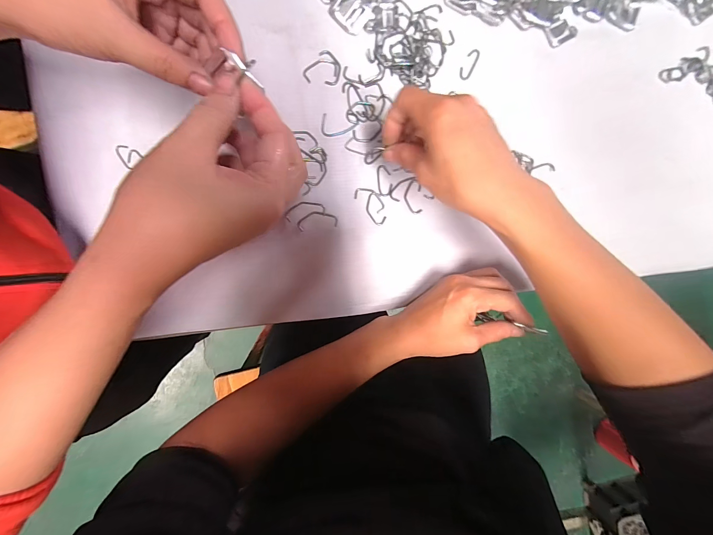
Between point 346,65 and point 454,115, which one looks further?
point 346,65

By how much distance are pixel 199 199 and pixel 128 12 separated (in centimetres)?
12.6

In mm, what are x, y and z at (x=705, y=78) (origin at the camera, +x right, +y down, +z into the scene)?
(387, -210, 336)

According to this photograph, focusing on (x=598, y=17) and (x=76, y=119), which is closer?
(x=76, y=119)

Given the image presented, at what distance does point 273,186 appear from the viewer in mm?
162

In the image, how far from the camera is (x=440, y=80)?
0.311 metres

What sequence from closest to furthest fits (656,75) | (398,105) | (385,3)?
(398,105)
(385,3)
(656,75)

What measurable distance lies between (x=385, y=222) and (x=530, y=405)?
3.871 ft

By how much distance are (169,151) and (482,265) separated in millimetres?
286

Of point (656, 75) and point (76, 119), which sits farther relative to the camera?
point (656, 75)

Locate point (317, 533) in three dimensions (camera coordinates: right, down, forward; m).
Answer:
(-0.025, 0.174, 0.199)

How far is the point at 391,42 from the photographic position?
303 millimetres

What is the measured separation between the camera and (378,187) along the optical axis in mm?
311

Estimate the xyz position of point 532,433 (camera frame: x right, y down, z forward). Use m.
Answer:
(0.681, 0.644, 1.173)

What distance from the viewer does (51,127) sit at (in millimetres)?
271

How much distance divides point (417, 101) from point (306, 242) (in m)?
0.156

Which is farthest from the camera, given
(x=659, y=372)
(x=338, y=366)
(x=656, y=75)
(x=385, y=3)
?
(x=656, y=75)

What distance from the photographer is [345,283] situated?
31.0cm

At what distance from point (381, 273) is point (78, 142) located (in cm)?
30.6

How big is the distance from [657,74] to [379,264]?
0.374 meters

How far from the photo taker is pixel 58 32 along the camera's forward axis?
0.522 feet

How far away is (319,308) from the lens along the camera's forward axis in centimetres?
30.6

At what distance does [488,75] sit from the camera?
0.316 metres
